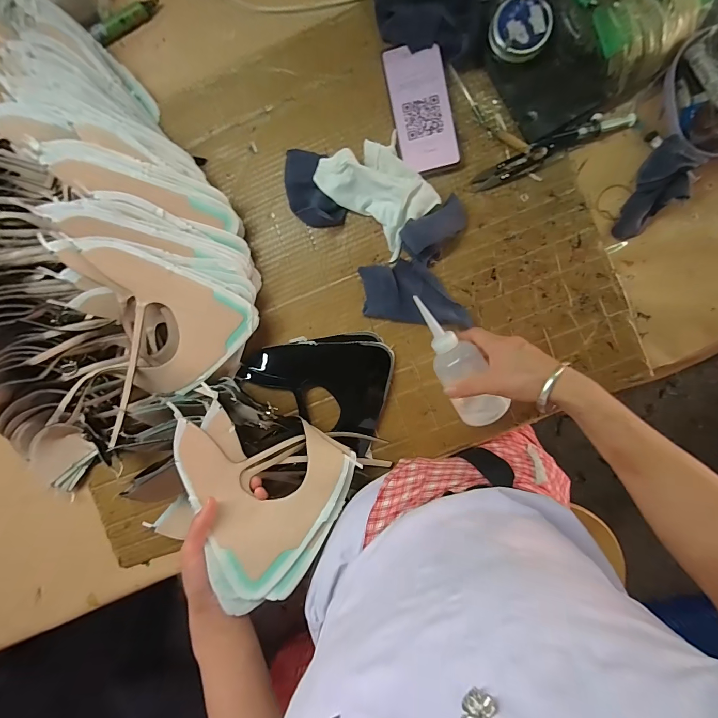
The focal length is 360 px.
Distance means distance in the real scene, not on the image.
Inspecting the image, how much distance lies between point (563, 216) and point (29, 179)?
2.368ft

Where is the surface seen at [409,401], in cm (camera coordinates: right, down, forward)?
(7.1, 6.0, 50.2)

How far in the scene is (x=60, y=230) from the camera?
39.7 centimetres

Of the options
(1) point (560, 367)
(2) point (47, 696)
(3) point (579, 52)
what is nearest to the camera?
(1) point (560, 367)

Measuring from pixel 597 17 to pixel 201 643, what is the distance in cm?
79.4

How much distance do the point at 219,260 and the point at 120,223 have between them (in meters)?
0.112

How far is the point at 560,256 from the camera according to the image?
18.34 inches

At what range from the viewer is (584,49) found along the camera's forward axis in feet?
1.350

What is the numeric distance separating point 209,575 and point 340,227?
0.441m

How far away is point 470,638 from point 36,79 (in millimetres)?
681

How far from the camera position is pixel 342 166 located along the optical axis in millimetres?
456

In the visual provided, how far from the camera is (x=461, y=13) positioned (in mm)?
424

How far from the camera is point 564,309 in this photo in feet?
1.543

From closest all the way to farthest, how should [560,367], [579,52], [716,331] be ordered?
[560,367]
[579,52]
[716,331]

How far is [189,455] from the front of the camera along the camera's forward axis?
1.309 feet

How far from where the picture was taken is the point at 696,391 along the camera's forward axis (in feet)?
3.681

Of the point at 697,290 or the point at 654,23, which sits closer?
the point at 654,23

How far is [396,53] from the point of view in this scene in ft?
1.501

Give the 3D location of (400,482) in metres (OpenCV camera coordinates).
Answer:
(0.047, 0.140, 0.405)

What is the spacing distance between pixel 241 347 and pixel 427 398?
269mm

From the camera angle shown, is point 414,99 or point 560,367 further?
point 414,99

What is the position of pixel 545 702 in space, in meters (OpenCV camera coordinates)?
(0.081, 0.150, 0.156)

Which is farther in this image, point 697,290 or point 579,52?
point 697,290
